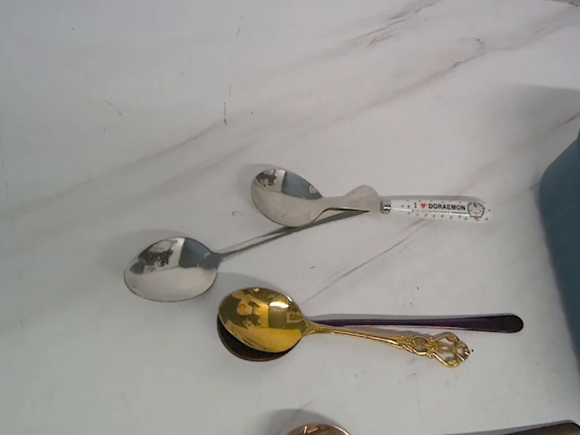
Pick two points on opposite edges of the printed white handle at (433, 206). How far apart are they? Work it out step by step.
Actual size ≈ 8.3 cm
Opposite edges: (380, 203), (490, 210)
Size in pixels = √((490 - 380)² + (210 - 203)²) = 110 px
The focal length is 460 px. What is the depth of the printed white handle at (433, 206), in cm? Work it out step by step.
Depth = focal length × actual size / size in pixels = 460 × 8.3 / 110 = 34.7 cm
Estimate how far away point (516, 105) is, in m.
0.402
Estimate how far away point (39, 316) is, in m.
0.243
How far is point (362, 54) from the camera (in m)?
0.369
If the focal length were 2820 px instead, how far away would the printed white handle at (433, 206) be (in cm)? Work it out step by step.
Depth = focal length × actual size / size in pixels = 2820 × 8.3 / 110 = 212.8 cm
